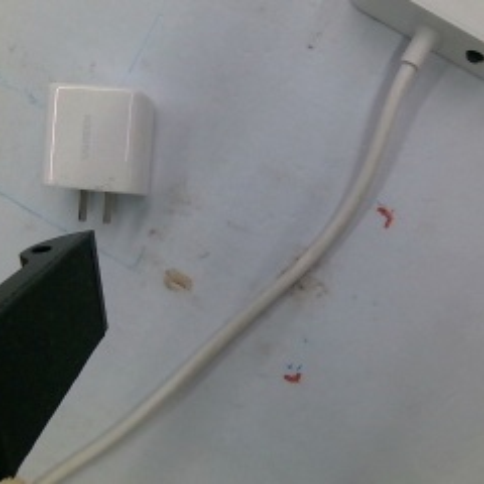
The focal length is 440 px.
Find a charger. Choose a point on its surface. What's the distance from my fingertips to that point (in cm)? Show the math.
Where the fingertips would meet: pixel (307, 249), depth ≈ 11.2 cm
Charger: pixel (97, 140), depth ≈ 20.5 cm
Forward = object depth - fingertip depth = 20.5 - 11.2 = 9.3 cm
Right of the fingertips ≈ -9.0 cm
Down from the fingertips ≈ -5.0 cm
Distance = √(forward² + right² + down²) = √(9.3² + (-9.0)² + (-5.0)²) = 13.9 cm
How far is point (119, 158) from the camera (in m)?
0.206
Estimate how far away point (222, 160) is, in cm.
22.7
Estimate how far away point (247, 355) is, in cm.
23.4
